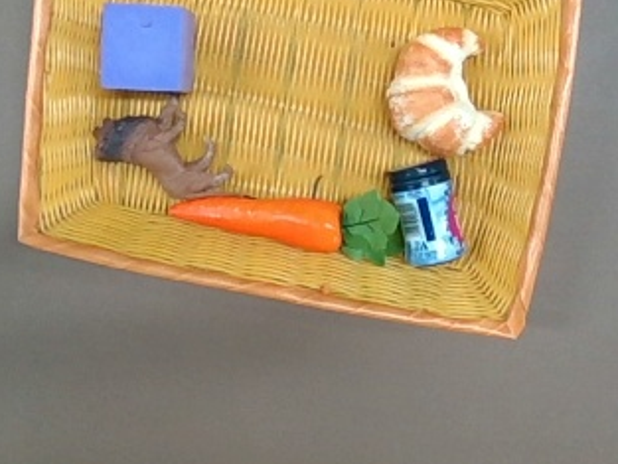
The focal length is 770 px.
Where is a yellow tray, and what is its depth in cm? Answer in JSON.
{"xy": [297, 299], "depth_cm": 58.7}
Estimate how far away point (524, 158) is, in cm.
59.7
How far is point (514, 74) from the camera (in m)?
0.605
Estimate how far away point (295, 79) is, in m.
0.622
